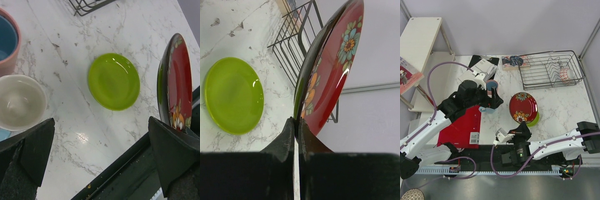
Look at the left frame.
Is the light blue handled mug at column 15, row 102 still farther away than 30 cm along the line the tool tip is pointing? No
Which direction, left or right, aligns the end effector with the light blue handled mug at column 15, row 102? Left
